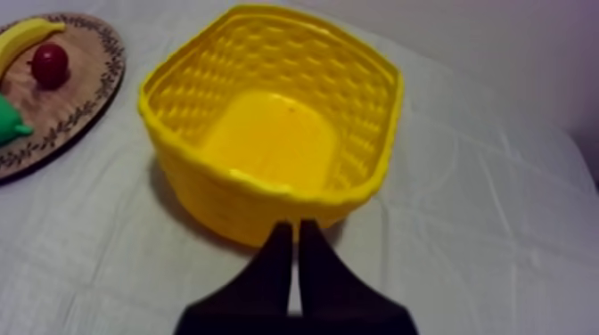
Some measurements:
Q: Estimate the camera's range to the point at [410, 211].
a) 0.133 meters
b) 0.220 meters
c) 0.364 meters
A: c
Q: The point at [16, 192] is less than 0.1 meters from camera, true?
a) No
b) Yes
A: a
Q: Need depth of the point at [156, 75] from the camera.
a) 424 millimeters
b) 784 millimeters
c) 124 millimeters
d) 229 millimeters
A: d
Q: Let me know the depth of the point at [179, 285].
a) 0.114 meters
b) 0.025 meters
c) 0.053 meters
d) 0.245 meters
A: d
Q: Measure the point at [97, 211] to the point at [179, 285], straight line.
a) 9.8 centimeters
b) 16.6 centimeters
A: a
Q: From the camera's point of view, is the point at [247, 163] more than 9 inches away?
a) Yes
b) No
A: a
